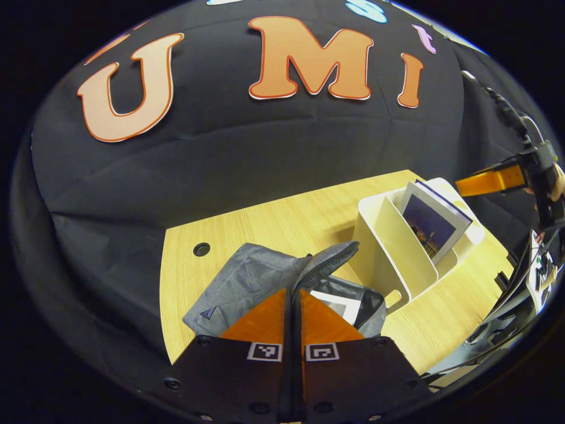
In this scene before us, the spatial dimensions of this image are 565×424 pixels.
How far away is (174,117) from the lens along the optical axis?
340 millimetres

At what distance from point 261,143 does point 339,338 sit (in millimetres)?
514

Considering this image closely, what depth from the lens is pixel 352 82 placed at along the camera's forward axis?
1.308ft

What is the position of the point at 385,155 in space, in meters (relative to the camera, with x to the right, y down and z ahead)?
(0.444, -0.283, 0.693)

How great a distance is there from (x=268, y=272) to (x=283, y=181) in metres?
0.345

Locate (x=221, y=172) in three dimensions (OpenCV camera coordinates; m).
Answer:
(-0.178, -0.130, 0.518)

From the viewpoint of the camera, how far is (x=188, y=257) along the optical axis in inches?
20.38

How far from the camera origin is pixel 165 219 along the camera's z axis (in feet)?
1.831

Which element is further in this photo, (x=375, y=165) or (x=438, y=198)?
(x=375, y=165)

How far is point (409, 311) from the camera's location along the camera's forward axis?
0.311 metres

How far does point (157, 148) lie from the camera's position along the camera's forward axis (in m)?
0.380

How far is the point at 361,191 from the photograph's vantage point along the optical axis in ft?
2.285

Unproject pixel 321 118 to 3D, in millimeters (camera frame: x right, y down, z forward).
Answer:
(112, -311, 481)

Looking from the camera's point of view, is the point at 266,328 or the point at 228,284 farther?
the point at 228,284

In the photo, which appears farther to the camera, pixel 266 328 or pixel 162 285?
pixel 162 285

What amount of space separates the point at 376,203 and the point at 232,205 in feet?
1.487

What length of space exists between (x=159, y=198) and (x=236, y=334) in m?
0.563

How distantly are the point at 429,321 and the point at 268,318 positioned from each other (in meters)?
0.464

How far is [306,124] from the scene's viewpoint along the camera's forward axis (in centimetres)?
48.5

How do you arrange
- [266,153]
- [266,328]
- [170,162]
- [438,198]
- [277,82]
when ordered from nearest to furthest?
[266,328] → [438,198] → [277,82] → [170,162] → [266,153]

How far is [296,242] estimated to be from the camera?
0.534 meters

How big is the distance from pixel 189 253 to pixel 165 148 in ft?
1.178

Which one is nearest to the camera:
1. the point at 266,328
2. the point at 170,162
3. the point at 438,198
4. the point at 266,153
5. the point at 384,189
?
the point at 266,328
